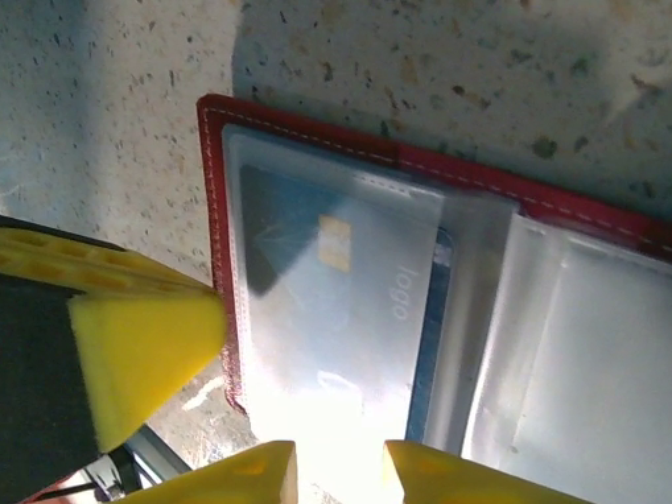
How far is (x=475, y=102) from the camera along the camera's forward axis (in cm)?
8.5

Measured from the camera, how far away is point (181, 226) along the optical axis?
0.555ft

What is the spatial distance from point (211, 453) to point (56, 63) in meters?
0.169

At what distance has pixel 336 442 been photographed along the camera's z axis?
0.132 metres

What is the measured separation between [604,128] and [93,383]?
0.334ft

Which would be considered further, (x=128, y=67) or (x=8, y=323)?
(x=128, y=67)

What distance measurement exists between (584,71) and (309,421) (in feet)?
0.342

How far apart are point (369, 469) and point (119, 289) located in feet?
0.239

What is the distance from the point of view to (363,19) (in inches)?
3.74

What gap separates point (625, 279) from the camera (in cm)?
7.5

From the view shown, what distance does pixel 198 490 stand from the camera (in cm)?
7.0

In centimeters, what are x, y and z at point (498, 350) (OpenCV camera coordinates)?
(2.9, 1.8, 9.3)

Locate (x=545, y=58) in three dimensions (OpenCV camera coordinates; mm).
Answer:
(30, -28, 76)

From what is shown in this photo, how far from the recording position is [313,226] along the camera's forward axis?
0.363ft

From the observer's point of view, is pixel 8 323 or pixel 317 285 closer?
pixel 8 323

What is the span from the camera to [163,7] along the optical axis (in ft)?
0.442

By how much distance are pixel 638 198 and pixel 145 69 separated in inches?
5.22

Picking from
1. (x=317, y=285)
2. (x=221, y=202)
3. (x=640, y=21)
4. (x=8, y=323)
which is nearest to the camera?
(x=640, y=21)

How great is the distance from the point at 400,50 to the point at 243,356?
9.8cm

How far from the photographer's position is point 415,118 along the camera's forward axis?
0.094 m

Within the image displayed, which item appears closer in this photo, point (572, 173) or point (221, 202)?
point (572, 173)

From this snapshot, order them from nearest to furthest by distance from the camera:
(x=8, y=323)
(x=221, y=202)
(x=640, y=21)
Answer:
(x=640, y=21)
(x=8, y=323)
(x=221, y=202)

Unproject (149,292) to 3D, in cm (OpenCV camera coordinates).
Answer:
(-4.1, 0.9, 11.4)
